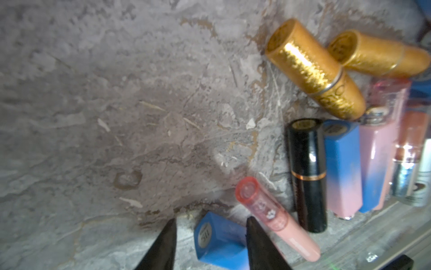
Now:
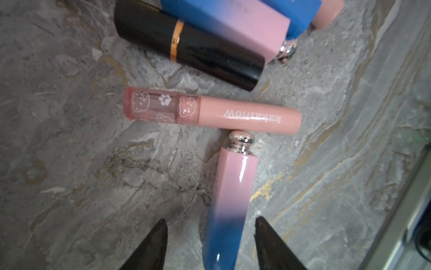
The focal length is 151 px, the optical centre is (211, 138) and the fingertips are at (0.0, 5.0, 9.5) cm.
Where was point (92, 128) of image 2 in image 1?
[202, 174]
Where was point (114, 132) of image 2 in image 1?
[214, 186]
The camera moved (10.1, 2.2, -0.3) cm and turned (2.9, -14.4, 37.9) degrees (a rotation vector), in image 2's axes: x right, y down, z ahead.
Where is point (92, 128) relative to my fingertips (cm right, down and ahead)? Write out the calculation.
Same point in image 1: (202, 174)
Lens distortion: small
With the camera's turn undone = (202, 174) rotated by (-2.9, 14.4, -37.9) degrees = (266, 168)
Parallax in x = 266 − 92 = 174 px
Pixels from centre = 266 − 211 = 55 px
Depth = (focal length × move right − pixels from centre × move ahead) ÷ parallax = (151 × 10.1 − 55 × (-0.3)) ÷ 174 = (1525.1 − (-16.5)) ÷ 174 = 1541.6 ÷ 174 = 8.9 cm
Right of the camera = (x − centre x) × depth ÷ focal length = (92 − 211) × 8.9 ÷ 151 = -7.0 cm
Down from the camera = (y − centre y) × depth ÷ focal length = (128 − 138) × 8.9 ÷ 151 = -0.6 cm
From the fingertips = (right, down, depth) − fingertips = (-7.0, -0.6, 8.9) − (0.0, 5.0, 9.5) = (-7.0, -5.6, -0.6) cm
Between the fingers? no
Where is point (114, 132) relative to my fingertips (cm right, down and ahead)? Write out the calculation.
Same point in image 1: (214, 186)
Lens distortion: small
With the camera's turn undone = (214, 186) rotated by (-2.9, 14.4, -37.9) degrees = (285, 172)
Parallax in x = 285 − 114 = 171 px
Pixels from centre = 285 − 211 = 74 px
Depth = (focal length × move right − pixels from centre × move ahead) ÷ parallax = (151 × 10.1 − 74 × (-0.3)) ÷ 171 = (1525.1 − (-22.2)) ÷ 171 = 1547.3 ÷ 171 = 9.0 cm
Right of the camera = (x − centre x) × depth ÷ focal length = (114 − 211) × 9.0 ÷ 151 = -5.8 cm
Down from the camera = (y − centre y) × depth ÷ focal length = (132 − 138) × 9.0 ÷ 151 = -0.4 cm
From the fingertips = (right, down, depth) − fingertips = (-5.8, -0.4, 9.0) − (0.0, 5.0, 9.5) = (-5.8, -5.4, -0.5) cm
Between the fingers? no
